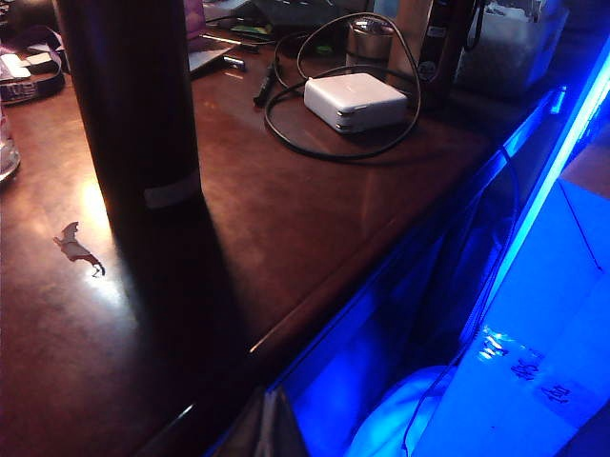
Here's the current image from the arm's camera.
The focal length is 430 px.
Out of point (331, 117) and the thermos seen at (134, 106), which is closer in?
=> The thermos seen at (134, 106)
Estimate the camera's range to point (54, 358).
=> 8.1 in
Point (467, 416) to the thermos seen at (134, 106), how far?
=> 18.1 in
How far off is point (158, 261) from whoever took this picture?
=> 10.3 in
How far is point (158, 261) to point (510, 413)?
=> 14.9 in
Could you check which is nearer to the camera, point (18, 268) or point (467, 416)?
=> Point (18, 268)
